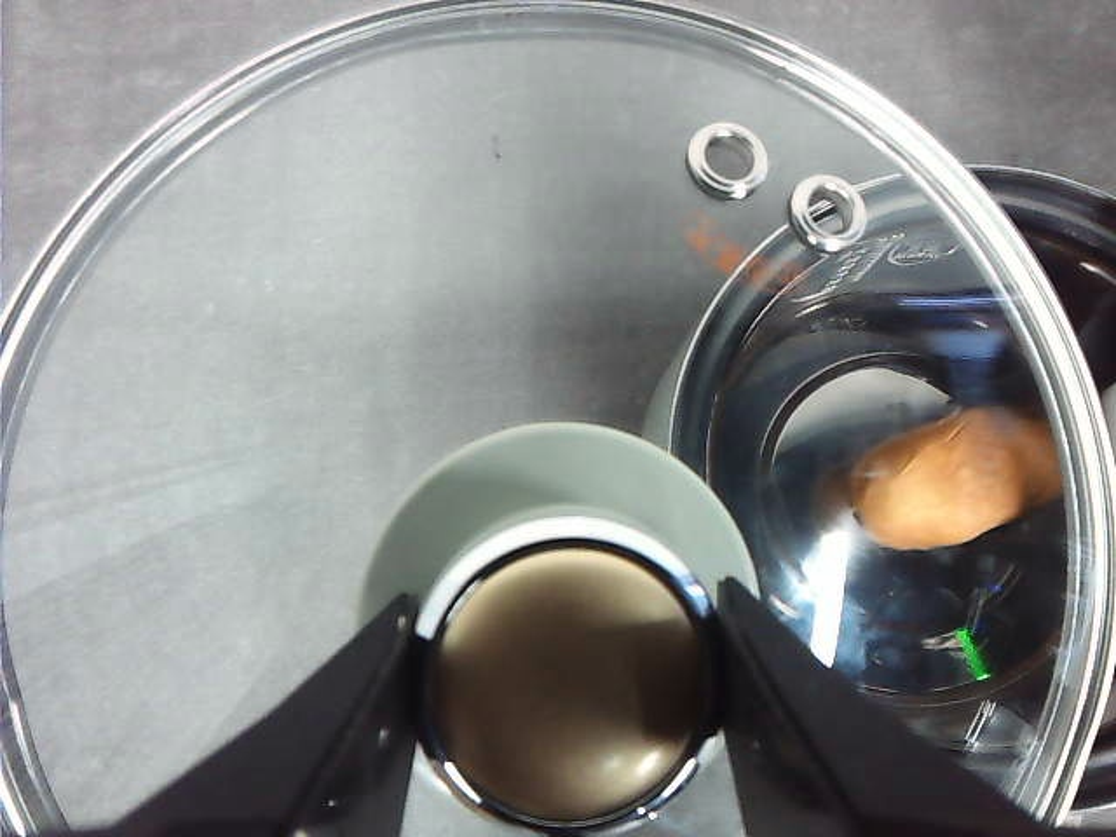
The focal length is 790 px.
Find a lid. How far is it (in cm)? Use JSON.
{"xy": [428, 231], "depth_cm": 47.1}
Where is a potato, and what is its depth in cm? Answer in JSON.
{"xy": [963, 475], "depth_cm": 34.8}
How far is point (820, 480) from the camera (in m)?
0.349
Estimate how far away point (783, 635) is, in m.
0.106
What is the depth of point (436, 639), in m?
0.107
